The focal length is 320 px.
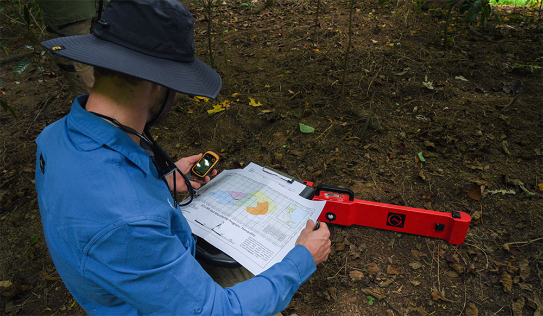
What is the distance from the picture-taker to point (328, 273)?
86.6 inches

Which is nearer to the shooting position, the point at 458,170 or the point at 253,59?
the point at 458,170

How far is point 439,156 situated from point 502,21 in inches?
133

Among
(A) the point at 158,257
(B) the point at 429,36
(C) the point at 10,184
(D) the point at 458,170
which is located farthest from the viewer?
(B) the point at 429,36

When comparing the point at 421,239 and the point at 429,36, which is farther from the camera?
the point at 429,36

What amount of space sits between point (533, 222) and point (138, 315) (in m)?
2.59

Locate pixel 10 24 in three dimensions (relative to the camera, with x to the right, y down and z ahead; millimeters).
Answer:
(-4732, -2413, 5715)

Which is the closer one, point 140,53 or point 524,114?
point 140,53

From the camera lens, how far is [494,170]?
2.61 metres

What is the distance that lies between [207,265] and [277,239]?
39cm

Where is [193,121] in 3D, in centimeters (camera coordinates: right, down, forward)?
(-89, -41, 359)

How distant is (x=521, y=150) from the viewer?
2.73 metres

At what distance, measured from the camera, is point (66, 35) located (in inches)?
123

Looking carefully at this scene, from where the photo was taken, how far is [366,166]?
282cm

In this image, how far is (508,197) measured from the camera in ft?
7.91

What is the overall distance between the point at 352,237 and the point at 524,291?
1.05 metres

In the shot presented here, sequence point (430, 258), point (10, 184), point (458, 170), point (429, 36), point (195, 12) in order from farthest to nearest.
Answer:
point (195, 12), point (429, 36), point (10, 184), point (458, 170), point (430, 258)

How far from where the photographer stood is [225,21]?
572cm

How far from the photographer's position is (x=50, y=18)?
120 inches

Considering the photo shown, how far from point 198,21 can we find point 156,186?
5.52 metres

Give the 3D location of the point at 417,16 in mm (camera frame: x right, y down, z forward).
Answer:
(2246, -2179, 4863)

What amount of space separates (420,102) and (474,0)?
1153 mm

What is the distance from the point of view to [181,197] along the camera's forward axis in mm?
2795
